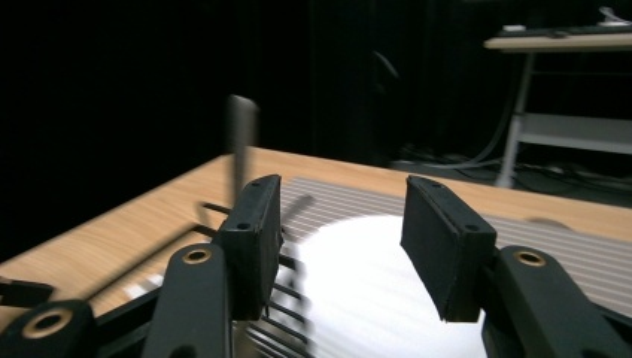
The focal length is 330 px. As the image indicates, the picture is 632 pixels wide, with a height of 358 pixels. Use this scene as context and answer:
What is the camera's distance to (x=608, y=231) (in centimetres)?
35.1

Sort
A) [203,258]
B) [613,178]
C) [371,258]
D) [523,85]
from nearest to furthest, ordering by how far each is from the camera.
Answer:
[203,258] < [371,258] < [523,85] < [613,178]

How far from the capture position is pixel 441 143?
6.631ft

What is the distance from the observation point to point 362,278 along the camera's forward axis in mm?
315

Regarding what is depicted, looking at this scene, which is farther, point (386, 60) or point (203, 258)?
point (386, 60)

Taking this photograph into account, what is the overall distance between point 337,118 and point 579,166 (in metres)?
1.323

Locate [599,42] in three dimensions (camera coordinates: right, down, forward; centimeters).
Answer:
(90.0, -43.1, 101.9)

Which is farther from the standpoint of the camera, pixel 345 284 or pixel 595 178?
pixel 595 178

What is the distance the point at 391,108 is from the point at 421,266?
5.717 ft

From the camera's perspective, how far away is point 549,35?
3.884 feet

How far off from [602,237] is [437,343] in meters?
0.242

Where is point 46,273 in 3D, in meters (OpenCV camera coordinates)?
(-0.311, 0.110, 0.373)

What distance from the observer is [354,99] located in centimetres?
151.2

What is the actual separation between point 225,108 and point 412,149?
1218 mm

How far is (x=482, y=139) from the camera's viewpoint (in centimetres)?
186.1

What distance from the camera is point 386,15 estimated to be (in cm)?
149.6

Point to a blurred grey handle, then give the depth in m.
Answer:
(242, 142), 0.148 m

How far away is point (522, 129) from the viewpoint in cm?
154.0
